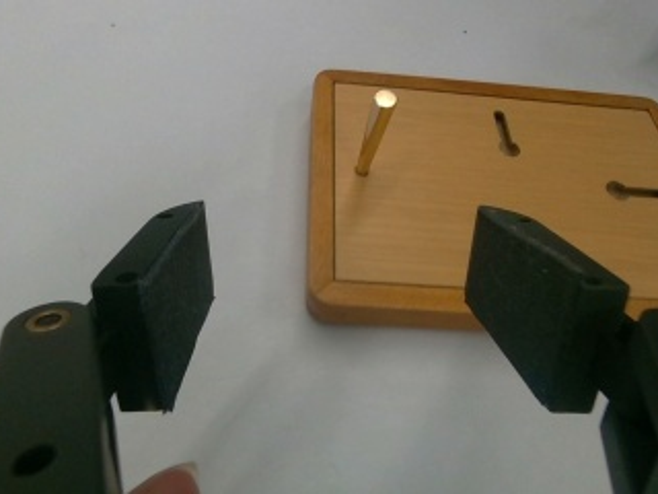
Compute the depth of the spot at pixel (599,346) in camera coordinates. 3.1 inches.
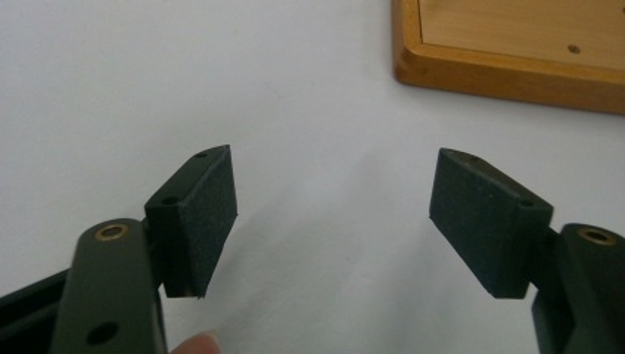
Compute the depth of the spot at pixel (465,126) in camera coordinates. 6.2 inches.
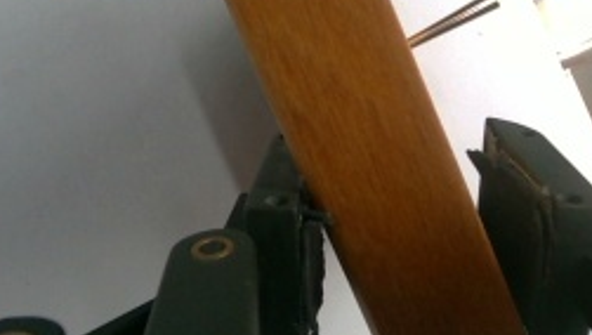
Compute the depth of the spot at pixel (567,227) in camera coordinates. 2.8 inches.
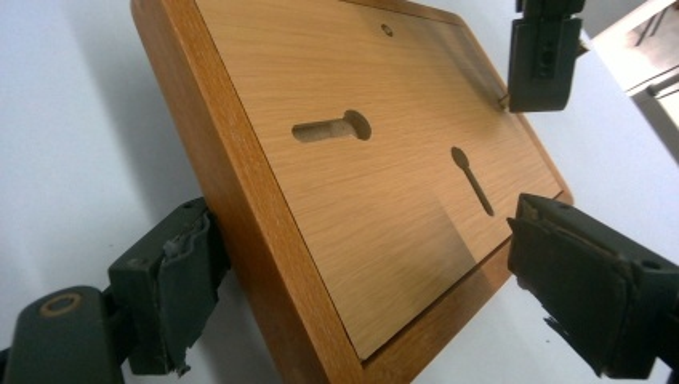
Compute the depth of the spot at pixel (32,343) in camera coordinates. 1.9 inches.
